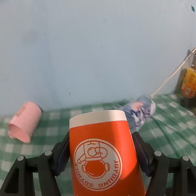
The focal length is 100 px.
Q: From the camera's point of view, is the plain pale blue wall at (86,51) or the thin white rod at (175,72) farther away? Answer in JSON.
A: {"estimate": "thin white rod"}
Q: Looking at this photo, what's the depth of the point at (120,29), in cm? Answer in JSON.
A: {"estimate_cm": 23}
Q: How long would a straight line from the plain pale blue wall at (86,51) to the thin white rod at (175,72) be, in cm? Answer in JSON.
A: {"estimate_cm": 38}
